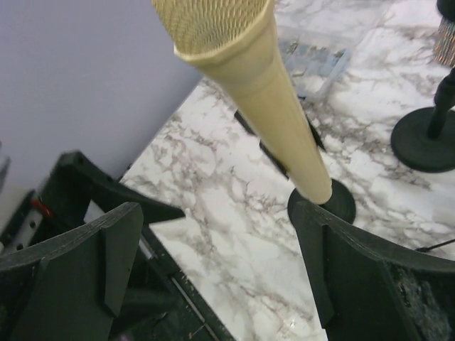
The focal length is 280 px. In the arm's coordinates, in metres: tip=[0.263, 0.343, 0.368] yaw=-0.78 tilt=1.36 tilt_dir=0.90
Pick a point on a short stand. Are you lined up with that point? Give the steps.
Short stand: pixel (422, 140)
Spot straight below the gripper: (322, 274)
Gap right in the image: about 0.182 m
Gap up in the image: about 0.181 m
Image right, in the arm's axes = (cos(yaw), sin(yaw)) = (cos(-0.78), sin(-0.78)) = (0.711, -0.703)
Image up, in the arm's axes = (-sin(yaw), cos(yaw)) = (0.703, 0.711)
Move = gap right * image right + gap up * image up = 0.182 * (0.711, -0.703) + 0.181 * (0.703, 0.711) = (0.257, 0.001) m
Target = tip + move = (0.263, 0.343) + (0.257, 0.001) = (0.520, 0.344) m
Distance to move = sqrt(0.257^2 + 0.001^2) = 0.257 m
Lined up (within 0.02 m)? 0.257 >= 0.02, so no
